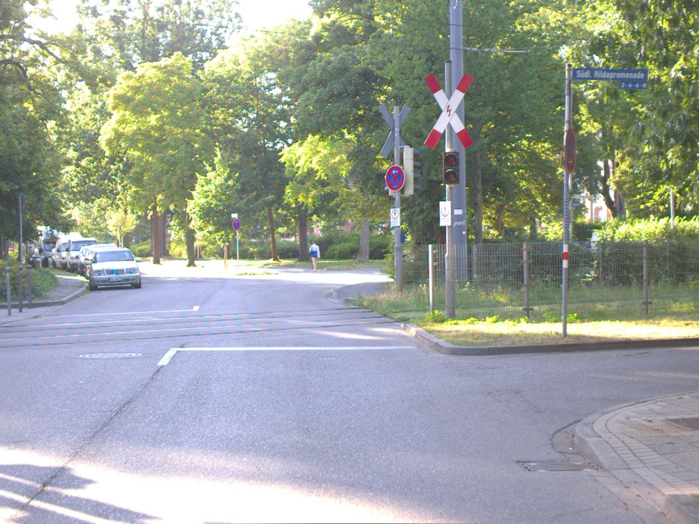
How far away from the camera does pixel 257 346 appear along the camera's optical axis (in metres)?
21.3

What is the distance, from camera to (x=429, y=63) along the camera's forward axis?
122 feet

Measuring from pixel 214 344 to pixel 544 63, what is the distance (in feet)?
66.2

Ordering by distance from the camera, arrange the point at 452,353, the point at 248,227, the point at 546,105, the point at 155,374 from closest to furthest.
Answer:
the point at 155,374 → the point at 452,353 → the point at 546,105 → the point at 248,227

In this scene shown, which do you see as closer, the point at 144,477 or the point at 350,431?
the point at 144,477

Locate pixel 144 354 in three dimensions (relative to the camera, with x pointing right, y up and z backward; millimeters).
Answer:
(-2688, -1209, -19641)

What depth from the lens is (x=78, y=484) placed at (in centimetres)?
975

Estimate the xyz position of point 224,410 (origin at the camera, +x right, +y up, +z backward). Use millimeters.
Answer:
(-1152, -1357, -13805)

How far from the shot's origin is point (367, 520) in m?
8.38

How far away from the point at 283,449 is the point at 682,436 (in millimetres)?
2967

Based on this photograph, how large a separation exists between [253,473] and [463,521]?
225 cm

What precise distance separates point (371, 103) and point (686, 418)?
31955 mm

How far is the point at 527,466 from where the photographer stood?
10424 mm

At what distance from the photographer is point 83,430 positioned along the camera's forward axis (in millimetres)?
12440

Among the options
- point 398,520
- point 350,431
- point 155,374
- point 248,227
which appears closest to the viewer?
point 398,520

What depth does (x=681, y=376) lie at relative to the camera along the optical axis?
16.0 meters

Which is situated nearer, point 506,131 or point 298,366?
point 298,366

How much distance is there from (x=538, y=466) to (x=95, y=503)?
10.4 ft

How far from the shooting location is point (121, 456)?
1098 cm

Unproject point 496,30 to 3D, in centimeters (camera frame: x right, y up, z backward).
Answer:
(378, 591, -3841)

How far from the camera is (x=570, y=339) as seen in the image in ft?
63.8

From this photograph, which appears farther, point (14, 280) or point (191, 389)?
point (14, 280)

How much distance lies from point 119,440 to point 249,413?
193cm
